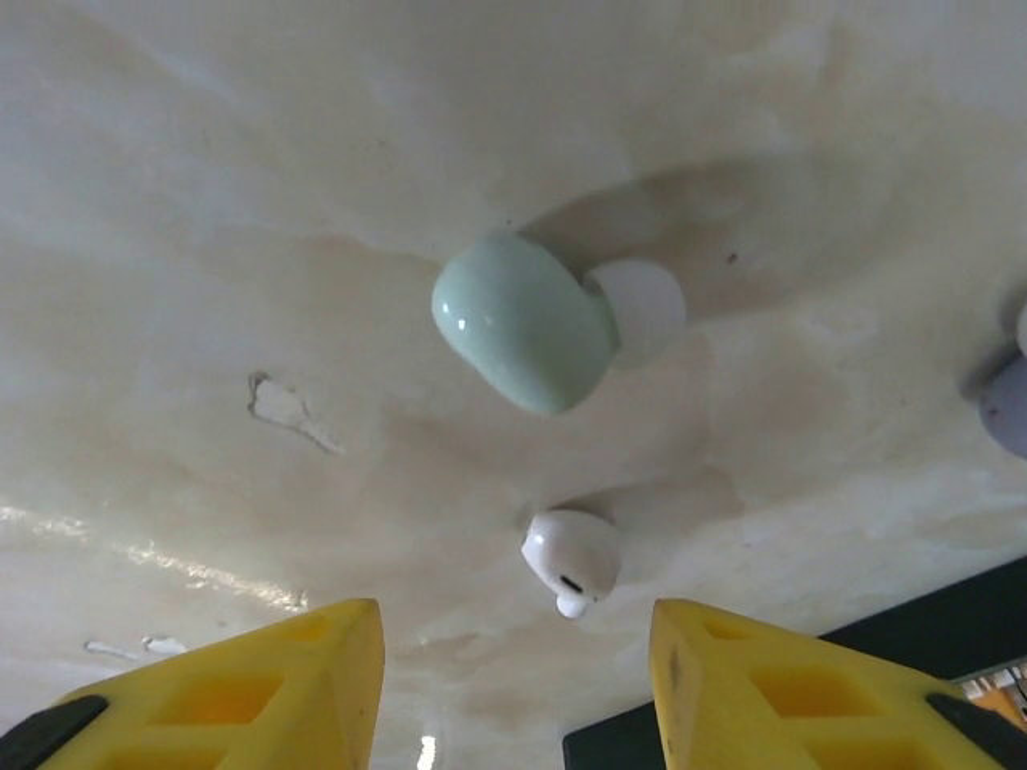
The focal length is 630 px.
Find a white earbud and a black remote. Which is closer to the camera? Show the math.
White earbud: at (573, 559), depth ~ 10.1 cm
Black remote: at (934, 629), depth ~ 14.3 cm
Depths: 10.1 < 14.3
Answer: white earbud
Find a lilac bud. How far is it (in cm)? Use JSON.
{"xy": [1006, 403], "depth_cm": 8.8}
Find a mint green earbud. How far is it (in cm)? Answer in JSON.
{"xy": [522, 321], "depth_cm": 6.2}
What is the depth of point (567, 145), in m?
0.06
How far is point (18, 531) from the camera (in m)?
0.09
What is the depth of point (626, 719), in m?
0.17
